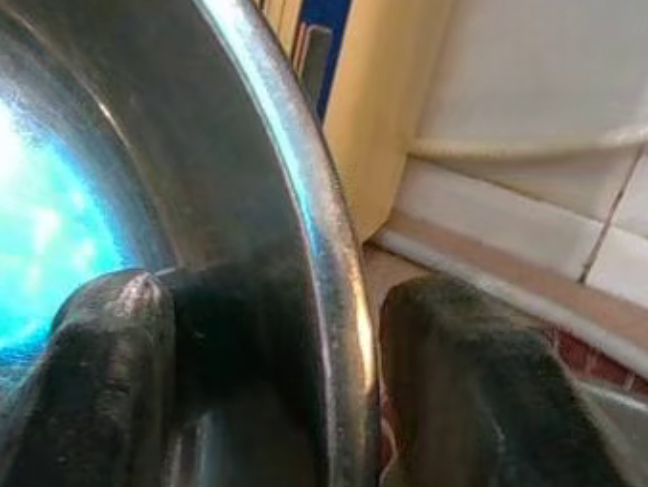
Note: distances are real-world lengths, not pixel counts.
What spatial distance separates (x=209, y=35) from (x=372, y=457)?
4.8 centimetres

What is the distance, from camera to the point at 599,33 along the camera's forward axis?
40.9cm

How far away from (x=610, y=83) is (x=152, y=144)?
0.357 metres

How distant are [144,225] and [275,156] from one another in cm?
3.6

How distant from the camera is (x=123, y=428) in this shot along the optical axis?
6.3 centimetres

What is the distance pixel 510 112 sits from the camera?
17.13 inches

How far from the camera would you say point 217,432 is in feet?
0.337

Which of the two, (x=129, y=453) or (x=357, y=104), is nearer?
(x=129, y=453)

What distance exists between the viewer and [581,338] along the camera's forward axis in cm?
37.6

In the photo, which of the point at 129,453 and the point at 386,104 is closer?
the point at 129,453

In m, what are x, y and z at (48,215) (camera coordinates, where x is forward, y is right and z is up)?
(0.113, -0.042, 0.004)

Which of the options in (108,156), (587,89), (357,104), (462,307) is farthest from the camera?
(587,89)

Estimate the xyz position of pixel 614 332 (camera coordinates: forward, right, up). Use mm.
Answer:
(400, 144, -45)

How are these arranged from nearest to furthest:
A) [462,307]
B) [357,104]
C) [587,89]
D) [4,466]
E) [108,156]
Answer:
[4,466] < [462,307] < [108,156] < [357,104] < [587,89]

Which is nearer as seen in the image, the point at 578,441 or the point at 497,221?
the point at 578,441

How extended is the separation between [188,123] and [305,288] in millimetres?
30

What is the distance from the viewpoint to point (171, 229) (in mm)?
109

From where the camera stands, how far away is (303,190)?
8.2 centimetres

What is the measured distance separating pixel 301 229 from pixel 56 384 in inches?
1.18

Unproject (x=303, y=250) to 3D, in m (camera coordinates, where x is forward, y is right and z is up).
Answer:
(0.081, -0.002, -0.001)

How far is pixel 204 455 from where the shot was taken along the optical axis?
0.105 meters

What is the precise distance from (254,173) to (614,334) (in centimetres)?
32.4

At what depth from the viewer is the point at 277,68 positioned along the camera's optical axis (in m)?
0.084
